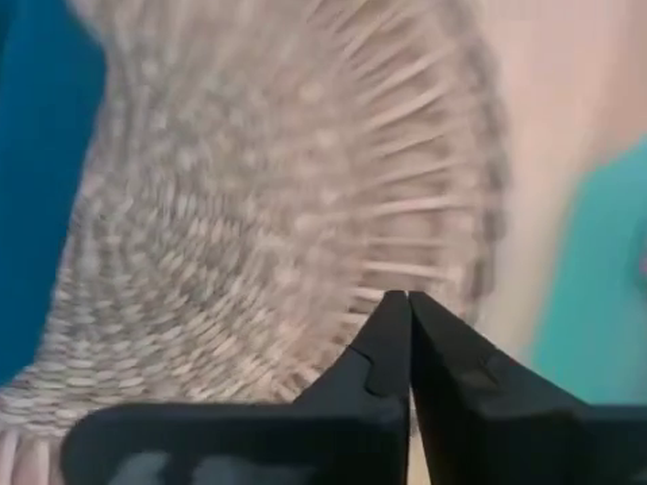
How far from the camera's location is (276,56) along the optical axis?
0.206 metres

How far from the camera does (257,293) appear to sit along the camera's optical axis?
0.693 ft

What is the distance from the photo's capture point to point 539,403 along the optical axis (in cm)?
5.5

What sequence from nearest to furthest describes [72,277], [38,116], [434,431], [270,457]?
[270,457] < [434,431] < [38,116] < [72,277]

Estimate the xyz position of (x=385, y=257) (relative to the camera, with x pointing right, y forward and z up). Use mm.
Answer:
(31, 211, -7)

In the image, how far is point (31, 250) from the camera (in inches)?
7.28

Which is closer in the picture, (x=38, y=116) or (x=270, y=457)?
(x=270, y=457)

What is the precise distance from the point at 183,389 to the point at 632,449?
209mm

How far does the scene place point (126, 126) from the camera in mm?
207

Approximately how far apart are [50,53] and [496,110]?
19.0cm

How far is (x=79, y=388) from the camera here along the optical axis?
0.212 m

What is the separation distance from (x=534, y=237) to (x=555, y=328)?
0.049 m

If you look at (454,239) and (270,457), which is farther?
(454,239)

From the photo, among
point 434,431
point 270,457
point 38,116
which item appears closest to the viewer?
point 270,457

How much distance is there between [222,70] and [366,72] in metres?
0.067

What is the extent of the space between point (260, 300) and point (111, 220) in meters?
0.077

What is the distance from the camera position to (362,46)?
0.206m

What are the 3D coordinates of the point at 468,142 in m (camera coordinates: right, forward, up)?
(0.070, 0.206, 0.048)

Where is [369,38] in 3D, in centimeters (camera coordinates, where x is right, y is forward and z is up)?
(2.2, 20.5, 9.7)

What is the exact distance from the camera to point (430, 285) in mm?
211

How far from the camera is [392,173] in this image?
20.8 cm

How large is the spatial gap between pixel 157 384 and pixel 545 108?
9.18 inches

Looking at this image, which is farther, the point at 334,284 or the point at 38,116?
the point at 334,284
